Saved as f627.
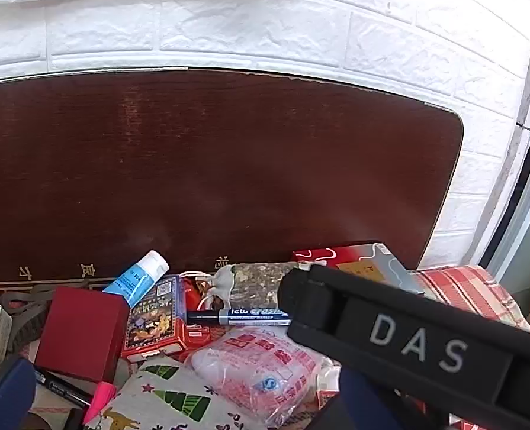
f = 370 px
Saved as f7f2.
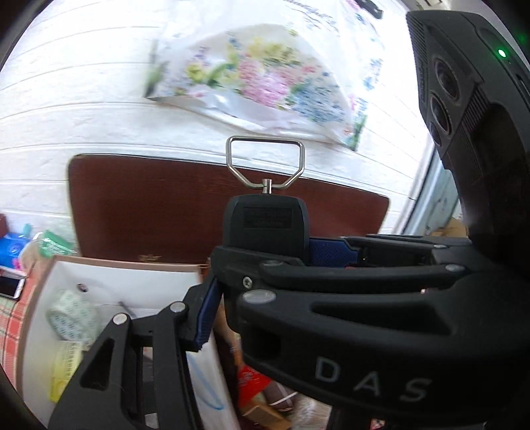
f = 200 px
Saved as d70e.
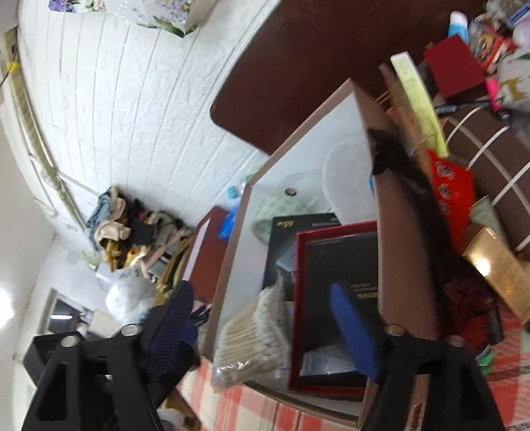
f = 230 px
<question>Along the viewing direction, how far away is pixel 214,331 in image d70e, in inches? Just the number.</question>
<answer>11.4</answer>
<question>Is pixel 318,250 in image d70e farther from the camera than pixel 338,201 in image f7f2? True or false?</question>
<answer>False.</answer>
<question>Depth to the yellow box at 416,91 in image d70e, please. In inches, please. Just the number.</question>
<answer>6.4</answer>
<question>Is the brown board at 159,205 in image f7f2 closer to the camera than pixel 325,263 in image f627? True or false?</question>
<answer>True.</answer>
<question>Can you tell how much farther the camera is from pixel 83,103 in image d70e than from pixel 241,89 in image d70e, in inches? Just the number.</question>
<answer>2.6</answer>
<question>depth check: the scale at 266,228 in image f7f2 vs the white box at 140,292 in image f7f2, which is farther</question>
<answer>white box</answer>
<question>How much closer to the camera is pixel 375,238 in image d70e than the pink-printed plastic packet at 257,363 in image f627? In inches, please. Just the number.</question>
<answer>3.1</answer>
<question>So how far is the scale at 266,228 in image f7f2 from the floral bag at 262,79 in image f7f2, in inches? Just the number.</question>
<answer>11.2</answer>
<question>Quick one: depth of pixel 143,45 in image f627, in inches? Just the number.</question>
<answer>11.6</answer>
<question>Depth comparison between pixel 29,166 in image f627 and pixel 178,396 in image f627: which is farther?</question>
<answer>pixel 29,166 in image f627</answer>
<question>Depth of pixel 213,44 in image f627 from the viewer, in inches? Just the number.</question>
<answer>12.5</answer>
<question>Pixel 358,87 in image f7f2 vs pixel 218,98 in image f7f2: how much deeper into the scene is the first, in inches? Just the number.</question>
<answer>1.9</answer>
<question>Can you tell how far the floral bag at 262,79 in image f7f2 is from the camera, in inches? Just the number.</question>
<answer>11.0</answer>
